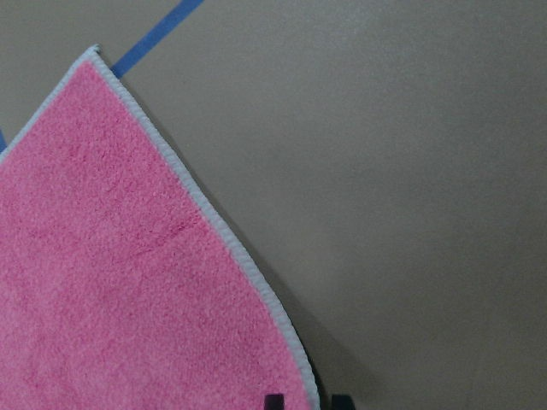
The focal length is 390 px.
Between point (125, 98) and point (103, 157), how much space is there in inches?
1.39

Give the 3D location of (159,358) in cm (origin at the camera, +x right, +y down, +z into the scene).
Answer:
(-5.6, 7.6, 19.4)

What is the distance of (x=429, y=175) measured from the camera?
0.527 feet

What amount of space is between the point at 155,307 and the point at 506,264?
158 millimetres

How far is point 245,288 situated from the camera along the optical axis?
0.599ft

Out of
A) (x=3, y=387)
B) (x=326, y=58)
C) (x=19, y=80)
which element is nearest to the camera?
(x=326, y=58)

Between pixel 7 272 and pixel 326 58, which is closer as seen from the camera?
pixel 326 58

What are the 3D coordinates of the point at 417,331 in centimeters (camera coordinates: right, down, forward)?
(5.7, 5.1, 15.6)

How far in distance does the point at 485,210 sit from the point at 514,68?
0.057 meters

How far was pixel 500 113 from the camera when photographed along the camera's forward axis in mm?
153

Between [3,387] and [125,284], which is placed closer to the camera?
[125,284]

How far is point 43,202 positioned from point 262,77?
153mm

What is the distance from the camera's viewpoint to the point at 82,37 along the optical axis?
0.792ft

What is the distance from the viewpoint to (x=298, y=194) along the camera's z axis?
180 millimetres

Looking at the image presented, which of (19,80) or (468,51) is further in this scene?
(19,80)

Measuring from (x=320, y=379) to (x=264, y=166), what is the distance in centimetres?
9.8

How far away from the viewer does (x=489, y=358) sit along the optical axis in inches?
5.76

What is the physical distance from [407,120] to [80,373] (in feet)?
0.685

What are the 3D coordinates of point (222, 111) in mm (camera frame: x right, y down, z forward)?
(-26, -47, 199)

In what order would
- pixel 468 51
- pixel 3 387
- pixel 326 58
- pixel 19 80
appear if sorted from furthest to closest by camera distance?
pixel 19 80, pixel 3 387, pixel 326 58, pixel 468 51

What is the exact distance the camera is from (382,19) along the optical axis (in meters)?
0.174

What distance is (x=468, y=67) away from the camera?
15.9cm

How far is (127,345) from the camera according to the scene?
0.202 metres
